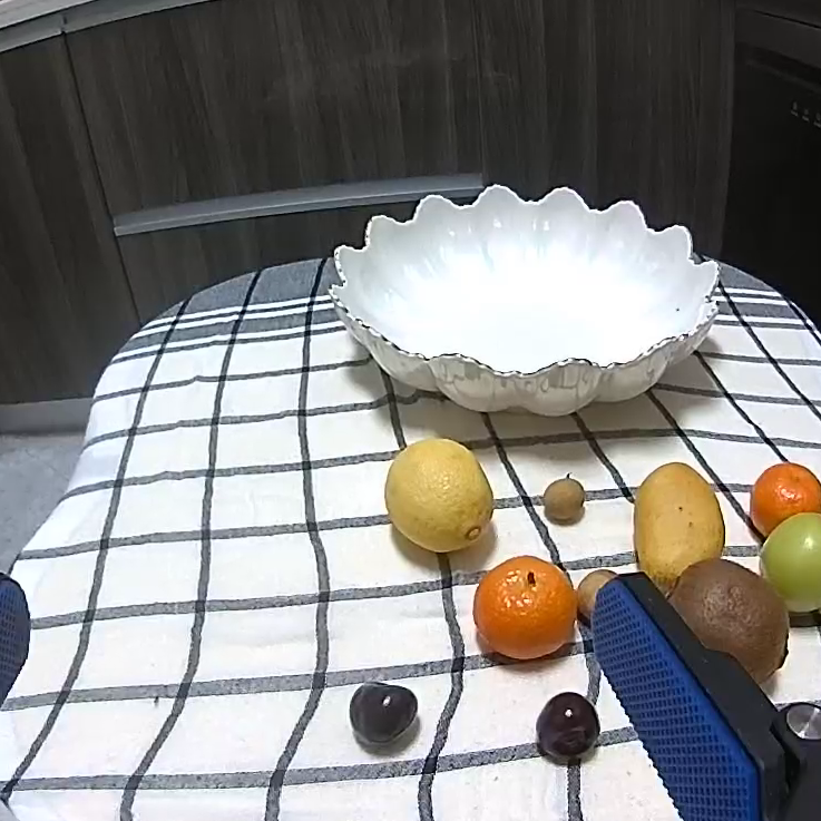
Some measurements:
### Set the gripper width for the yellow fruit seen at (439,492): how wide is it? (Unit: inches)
2.1 inches

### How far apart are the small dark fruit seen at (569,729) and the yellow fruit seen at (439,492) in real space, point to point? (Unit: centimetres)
The distance is about 13.1 centimetres.

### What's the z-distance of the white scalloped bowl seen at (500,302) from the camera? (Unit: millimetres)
About 547 millimetres.

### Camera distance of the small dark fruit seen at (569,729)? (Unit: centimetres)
About 23.1 centimetres.

